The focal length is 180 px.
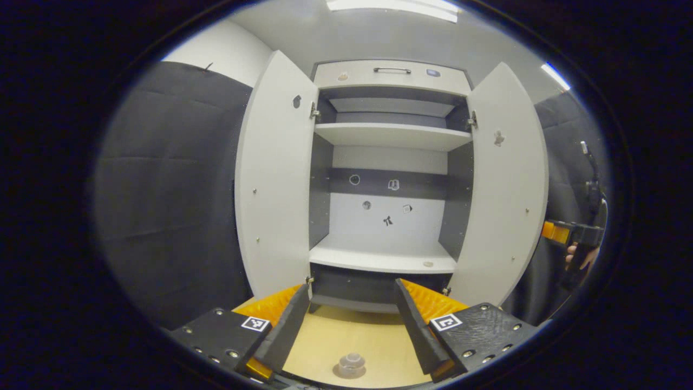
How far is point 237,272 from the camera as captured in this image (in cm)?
92.8

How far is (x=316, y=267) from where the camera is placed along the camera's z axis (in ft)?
2.088

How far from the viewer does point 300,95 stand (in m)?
0.375

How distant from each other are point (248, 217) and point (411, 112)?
761 mm

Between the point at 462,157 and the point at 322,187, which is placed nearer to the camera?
the point at 462,157

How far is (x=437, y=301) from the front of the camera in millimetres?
90

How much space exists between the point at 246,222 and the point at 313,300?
18.05 inches

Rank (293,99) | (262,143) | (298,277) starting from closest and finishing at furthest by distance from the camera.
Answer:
(262,143) < (293,99) < (298,277)

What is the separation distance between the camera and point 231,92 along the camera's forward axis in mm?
783

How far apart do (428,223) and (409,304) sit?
70.7 centimetres

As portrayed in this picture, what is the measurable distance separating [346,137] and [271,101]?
0.376 metres

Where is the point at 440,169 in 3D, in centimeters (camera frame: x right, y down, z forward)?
(41.9, -14.2, 68.5)

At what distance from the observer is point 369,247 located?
25.80 inches

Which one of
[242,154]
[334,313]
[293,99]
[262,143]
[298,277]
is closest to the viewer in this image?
[242,154]

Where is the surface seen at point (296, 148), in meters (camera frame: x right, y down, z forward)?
(-0.126, -0.142, 0.409)

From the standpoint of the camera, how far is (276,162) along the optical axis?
13.13 inches

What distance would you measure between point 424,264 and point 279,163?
0.545 m

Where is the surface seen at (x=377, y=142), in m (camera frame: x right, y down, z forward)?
(0.123, -0.252, 0.651)

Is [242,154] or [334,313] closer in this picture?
[242,154]

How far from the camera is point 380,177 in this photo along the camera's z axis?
2.411ft

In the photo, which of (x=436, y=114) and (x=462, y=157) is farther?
(x=436, y=114)

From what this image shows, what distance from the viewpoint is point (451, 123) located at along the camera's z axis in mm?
574

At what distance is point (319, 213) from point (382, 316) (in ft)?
1.843
